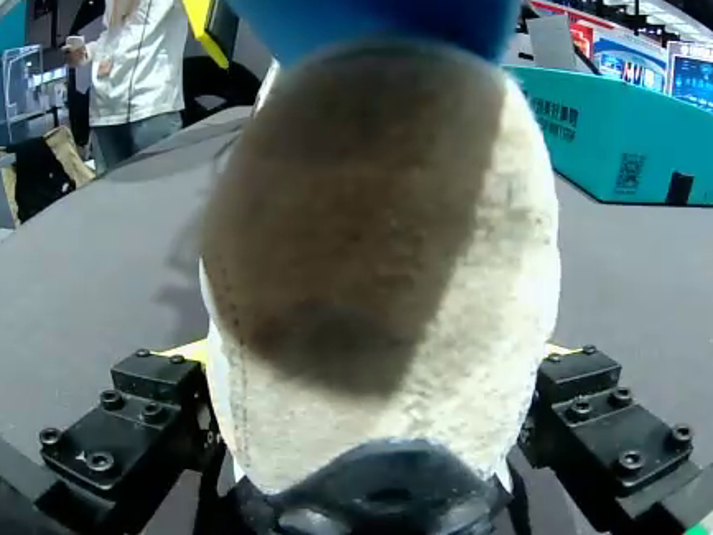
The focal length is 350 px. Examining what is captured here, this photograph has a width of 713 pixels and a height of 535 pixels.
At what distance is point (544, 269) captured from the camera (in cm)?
5.7

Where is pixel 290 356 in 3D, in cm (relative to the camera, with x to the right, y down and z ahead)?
(-1.1, 1.5, 5.7)

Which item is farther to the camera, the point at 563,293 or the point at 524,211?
the point at 563,293

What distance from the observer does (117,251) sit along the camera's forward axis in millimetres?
216

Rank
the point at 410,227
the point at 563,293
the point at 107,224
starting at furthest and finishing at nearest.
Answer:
the point at 107,224 > the point at 563,293 > the point at 410,227

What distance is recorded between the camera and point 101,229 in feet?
0.788

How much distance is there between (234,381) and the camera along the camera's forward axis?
0.203 ft

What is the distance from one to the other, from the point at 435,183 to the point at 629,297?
219mm

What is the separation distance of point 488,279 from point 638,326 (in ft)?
0.601

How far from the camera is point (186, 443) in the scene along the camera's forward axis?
0.229 feet

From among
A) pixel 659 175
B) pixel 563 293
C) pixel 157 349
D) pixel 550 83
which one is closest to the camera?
pixel 157 349

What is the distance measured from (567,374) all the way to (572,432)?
0.056 feet

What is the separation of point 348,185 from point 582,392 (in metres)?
0.072

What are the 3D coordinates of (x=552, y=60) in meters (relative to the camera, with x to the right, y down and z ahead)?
(0.477, -0.481, 0.635)

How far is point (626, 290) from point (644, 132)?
0.225 m

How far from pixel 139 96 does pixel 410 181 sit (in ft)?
3.850

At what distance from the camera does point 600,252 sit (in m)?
0.231

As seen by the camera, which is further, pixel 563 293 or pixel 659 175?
pixel 659 175

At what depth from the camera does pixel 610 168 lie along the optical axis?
300mm

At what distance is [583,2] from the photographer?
3580mm

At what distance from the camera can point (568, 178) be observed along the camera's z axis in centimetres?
38.2

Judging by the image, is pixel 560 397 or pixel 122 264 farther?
pixel 122 264

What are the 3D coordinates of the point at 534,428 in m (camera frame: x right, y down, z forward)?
(0.044, 0.044, 0.075)
